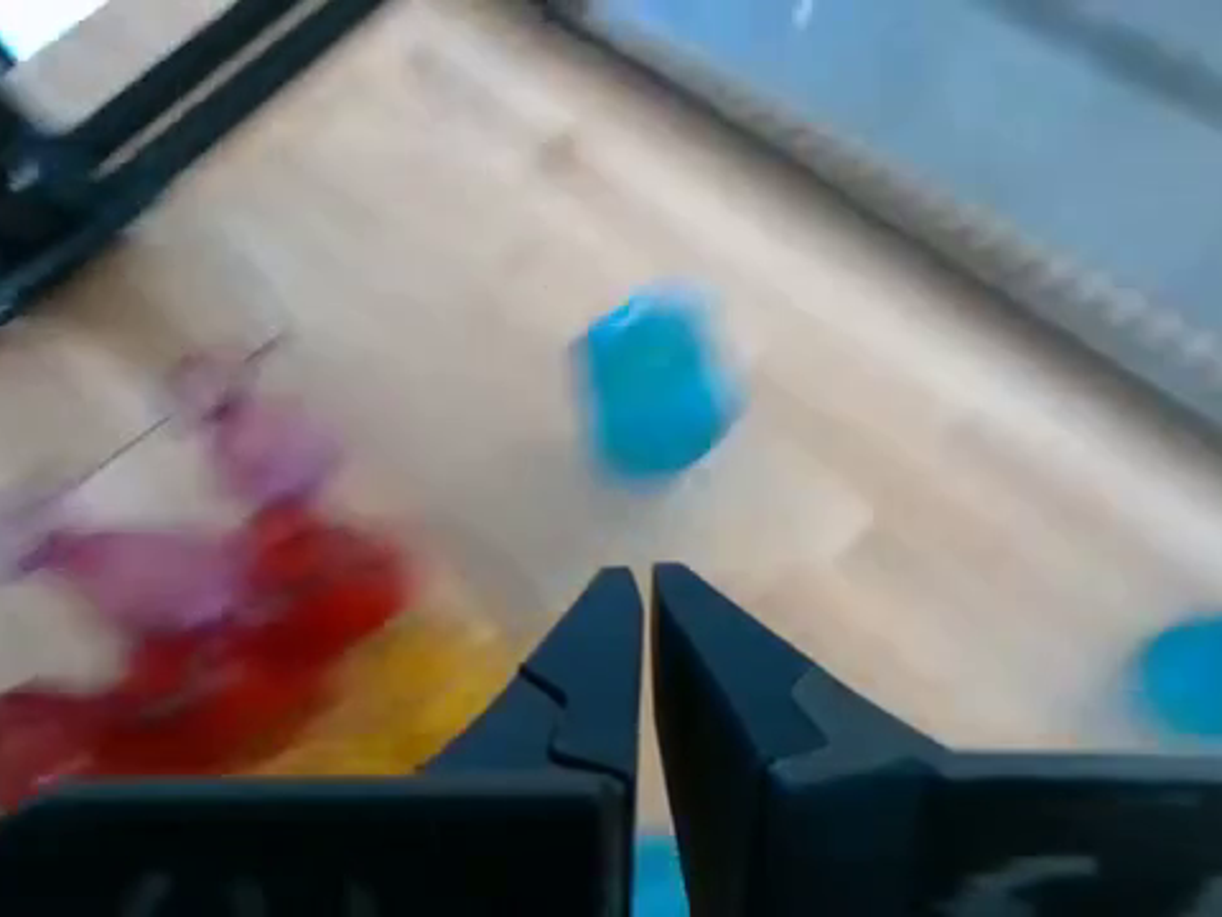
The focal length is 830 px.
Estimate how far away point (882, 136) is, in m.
1.606
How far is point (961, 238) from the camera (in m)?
0.516
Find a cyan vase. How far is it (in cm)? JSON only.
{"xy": [655, 383], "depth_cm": 38.5}
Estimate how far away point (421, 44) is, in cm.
62.0
